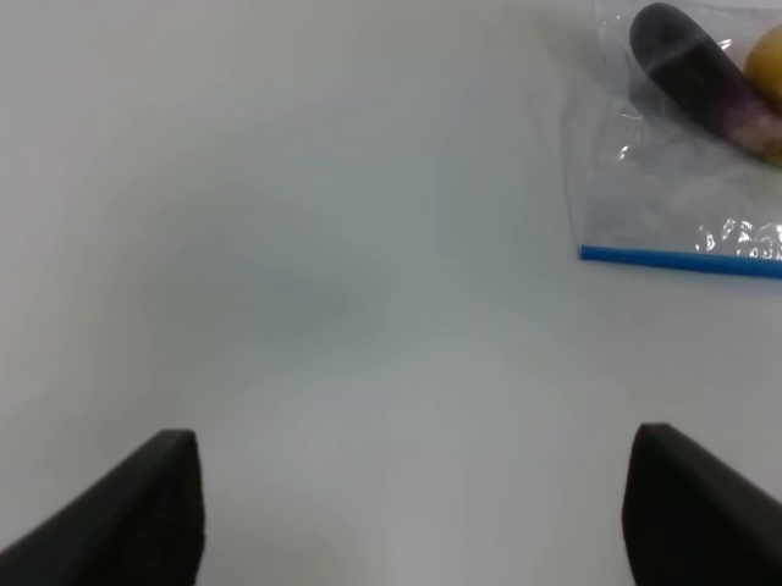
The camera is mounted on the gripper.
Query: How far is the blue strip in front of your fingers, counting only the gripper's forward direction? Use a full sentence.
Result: The approach-axis offset between the TCP and the blue strip is 29.8 centimetres.
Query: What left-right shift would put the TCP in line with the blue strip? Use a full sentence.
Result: Laterally, the blue strip lies away from the gripper tips by 16.4 centimetres to the right.
